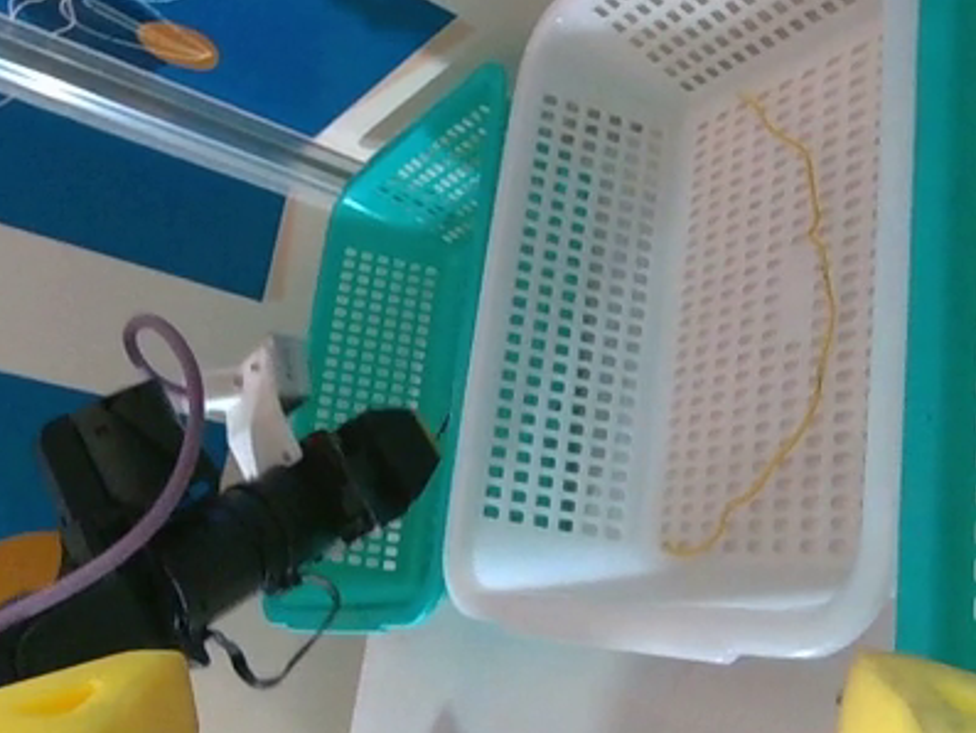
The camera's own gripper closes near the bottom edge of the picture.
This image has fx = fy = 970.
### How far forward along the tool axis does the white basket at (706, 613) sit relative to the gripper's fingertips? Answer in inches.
Roughly 7.4 inches

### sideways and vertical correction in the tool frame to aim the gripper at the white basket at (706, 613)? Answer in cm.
6.7 centimeters to the right; 15.7 centimeters down

